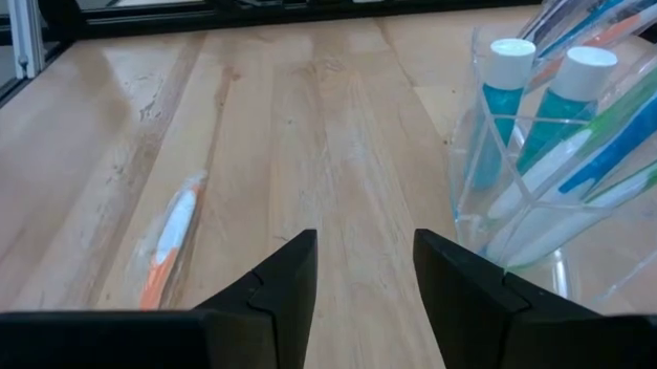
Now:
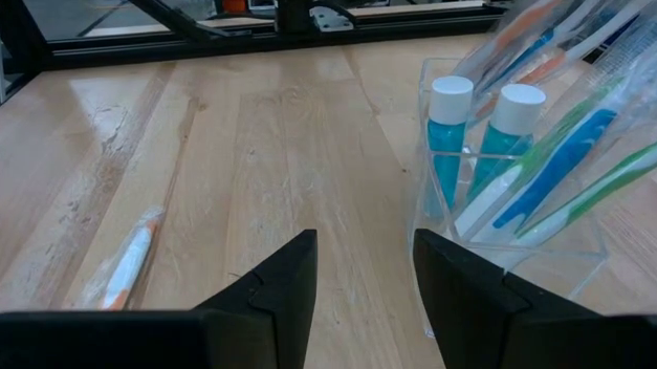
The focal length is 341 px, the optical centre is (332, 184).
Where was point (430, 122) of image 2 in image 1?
[484, 86]
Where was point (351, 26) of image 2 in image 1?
out of view
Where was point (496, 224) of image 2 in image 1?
[562, 189]
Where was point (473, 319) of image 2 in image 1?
on the gripper
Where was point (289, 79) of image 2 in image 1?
[322, 50]
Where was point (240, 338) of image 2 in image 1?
on the gripper
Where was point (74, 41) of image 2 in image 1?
[107, 10]
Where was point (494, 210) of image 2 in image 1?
[563, 172]
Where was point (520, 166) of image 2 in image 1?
[590, 130]
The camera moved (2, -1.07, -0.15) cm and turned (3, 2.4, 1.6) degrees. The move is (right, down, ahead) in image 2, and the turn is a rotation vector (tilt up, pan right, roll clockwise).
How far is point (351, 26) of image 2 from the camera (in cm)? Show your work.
Same point in image 1: out of view, so can't triangulate
Estimated depth ≈ 50.0 cm
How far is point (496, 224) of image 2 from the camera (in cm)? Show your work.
Same point in image 1: (562, 189)
Lens distortion: small
With the camera's turn undone = (562, 189) rotated by (-3, -2.4, -1.6) degrees = (542, 200)
Parallax in x = 542 - 496 = 46 px
Pixels from centre = 542 - 332 = 210 px
Depth = (focal length · move right - pixels from centre · move ahead) / parallax = (341 · 2 - 210 · (-0.15)) / 46 = (682 - (-31.5)) / 46 = 713.5 / 46 = 15.5 cm
